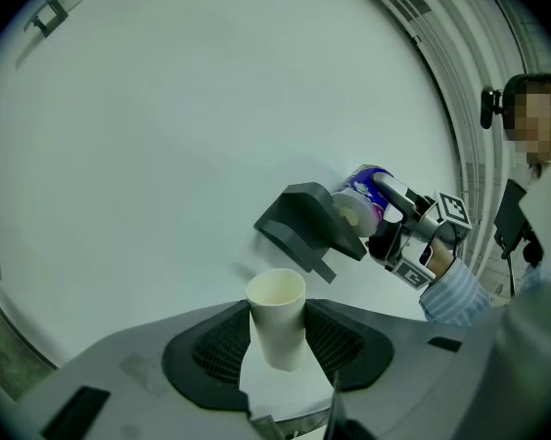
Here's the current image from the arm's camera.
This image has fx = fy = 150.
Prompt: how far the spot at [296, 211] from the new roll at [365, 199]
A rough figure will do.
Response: 12 centimetres

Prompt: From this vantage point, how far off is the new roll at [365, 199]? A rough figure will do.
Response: 19 centimetres

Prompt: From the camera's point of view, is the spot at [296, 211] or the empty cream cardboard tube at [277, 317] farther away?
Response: The spot at [296, 211]

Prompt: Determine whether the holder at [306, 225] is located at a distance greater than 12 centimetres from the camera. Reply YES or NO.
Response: YES

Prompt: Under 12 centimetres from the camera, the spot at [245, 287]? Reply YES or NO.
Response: NO

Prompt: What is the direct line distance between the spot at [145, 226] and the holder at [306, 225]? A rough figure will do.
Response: 28 centimetres

